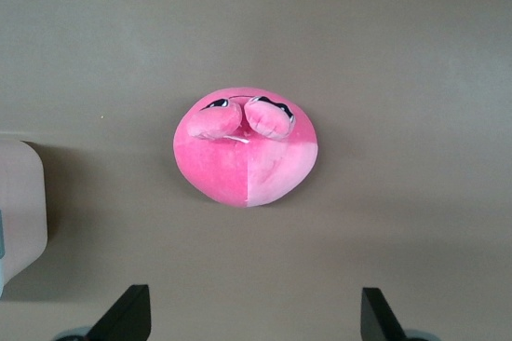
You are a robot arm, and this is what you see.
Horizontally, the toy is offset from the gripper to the left.
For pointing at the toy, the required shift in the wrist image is up.
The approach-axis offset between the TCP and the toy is 26.8 cm.
